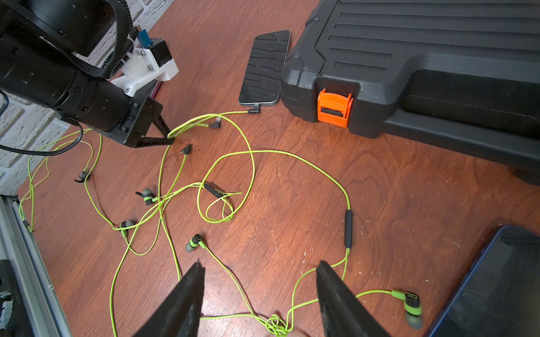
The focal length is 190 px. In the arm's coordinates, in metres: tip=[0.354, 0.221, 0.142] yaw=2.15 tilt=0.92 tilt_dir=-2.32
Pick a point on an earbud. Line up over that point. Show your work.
Earbud: at (85, 173)
Where the gripper would land: (297, 263)
Error right in the image: about -0.393 m
Error up in the image: about 0.139 m
Image right, in the arm's axes = (cos(yaw), sin(yaw)) = (cos(2.15), sin(2.15)) = (-0.547, 0.837)
Image up, in the arm's axes = (-sin(yaw), cos(yaw)) = (-0.837, -0.547)
Move = error right * image right + error up * image up = -0.393 * (-0.547, 0.837) + 0.139 * (-0.837, -0.547) = (0.099, -0.405) m
New position = tip + move = (0.354, 0.221) + (0.099, -0.405) = (0.453, -0.184) m
Length of the move = sqrt(0.099^2 + (-0.405)^2) = 0.417 m
Lined up to begin with (within 0.02 m)? 0.417 >= 0.02, so no
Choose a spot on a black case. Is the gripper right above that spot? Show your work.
Black case: at (436, 66)
Where the gripper would land: (297, 263)
Error right in the image: about 0.139 m
Error up in the image: about 0.146 m
Image right, in the arm's axes = (cos(yaw), sin(yaw)) = (cos(2.15), sin(2.15)) = (-0.547, 0.837)
Image up, in the arm's axes = (-sin(yaw), cos(yaw)) = (-0.837, -0.547)
Move = error right * image right + error up * image up = 0.139 * (-0.547, 0.837) + 0.146 * (-0.837, -0.547) = (-0.198, 0.036) m
New position = tip + move = (0.354, 0.221) + (-0.198, 0.036) = (0.156, 0.257) m
Length of the move = sqrt((-0.198)^2 + 0.036^2) = 0.201 m
Lined up (within 0.02 m)? 0.201 >= 0.02, so no
